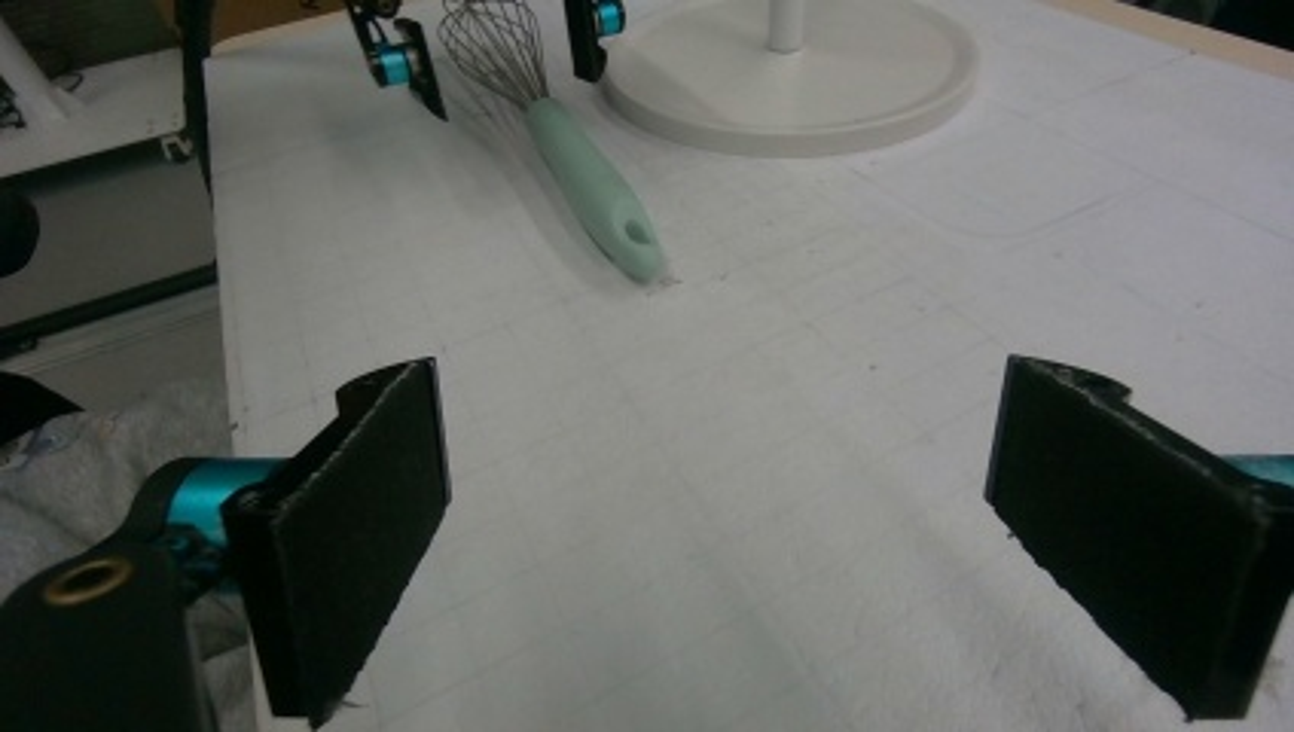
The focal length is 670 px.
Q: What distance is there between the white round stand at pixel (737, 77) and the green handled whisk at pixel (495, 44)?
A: Around 7.0 in.
